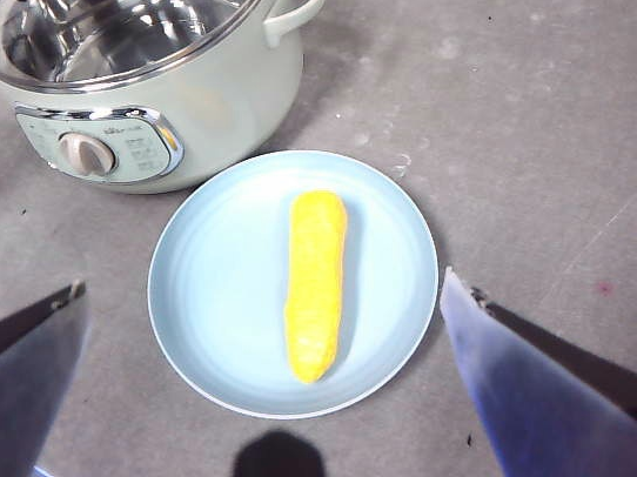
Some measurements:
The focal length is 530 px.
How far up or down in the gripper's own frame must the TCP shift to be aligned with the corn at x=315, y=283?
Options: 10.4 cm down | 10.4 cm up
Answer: 10.4 cm down
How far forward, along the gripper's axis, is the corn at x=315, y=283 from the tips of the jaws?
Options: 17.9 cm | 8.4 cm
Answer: 17.9 cm
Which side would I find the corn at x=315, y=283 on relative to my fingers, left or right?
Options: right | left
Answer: right
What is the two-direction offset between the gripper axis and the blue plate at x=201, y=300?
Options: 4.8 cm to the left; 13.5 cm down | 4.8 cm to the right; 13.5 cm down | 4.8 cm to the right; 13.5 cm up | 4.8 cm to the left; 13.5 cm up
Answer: 4.8 cm to the left; 13.5 cm down
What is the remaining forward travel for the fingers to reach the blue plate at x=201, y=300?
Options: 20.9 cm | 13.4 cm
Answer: 20.9 cm
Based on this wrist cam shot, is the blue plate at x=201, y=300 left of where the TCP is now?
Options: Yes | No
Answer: Yes
